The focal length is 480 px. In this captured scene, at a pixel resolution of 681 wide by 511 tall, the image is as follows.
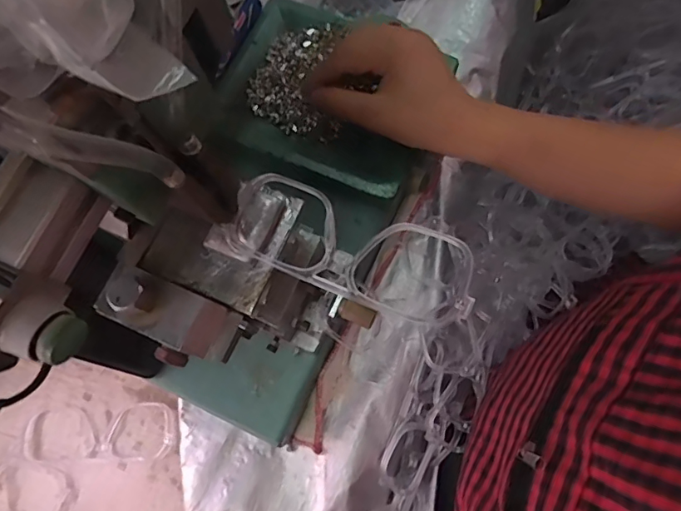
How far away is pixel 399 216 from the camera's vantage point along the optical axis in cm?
47.5

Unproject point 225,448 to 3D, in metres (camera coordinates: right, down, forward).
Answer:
(-0.103, 0.173, 0.433)

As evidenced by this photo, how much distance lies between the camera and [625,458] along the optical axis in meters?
0.230

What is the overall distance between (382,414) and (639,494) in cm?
23.9

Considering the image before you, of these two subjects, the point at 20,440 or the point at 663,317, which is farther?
the point at 20,440

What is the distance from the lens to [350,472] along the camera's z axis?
0.412 m

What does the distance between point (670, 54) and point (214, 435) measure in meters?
0.917

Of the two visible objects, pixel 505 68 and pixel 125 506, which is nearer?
pixel 125 506

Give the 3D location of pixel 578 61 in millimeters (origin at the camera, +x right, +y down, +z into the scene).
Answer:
(408, -333, 810)

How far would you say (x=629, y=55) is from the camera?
78.2 centimetres

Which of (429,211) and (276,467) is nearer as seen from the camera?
(276,467)

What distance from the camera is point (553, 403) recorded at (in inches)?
11.62

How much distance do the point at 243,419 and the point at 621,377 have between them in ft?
0.920

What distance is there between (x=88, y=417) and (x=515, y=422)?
15.26 inches

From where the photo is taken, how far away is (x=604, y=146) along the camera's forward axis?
38.0cm

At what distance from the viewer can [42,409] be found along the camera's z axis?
0.467 metres

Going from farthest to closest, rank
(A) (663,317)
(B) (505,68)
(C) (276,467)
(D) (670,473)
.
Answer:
(B) (505,68)
(C) (276,467)
(A) (663,317)
(D) (670,473)

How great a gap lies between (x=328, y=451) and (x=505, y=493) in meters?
0.171

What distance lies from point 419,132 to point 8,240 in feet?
0.936

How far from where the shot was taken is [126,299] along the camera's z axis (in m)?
0.250

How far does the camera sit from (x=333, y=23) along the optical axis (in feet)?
1.608

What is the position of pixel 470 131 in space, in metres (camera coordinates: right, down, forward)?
(0.103, -0.099, 0.377)

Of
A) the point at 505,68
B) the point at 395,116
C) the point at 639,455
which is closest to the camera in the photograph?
the point at 639,455
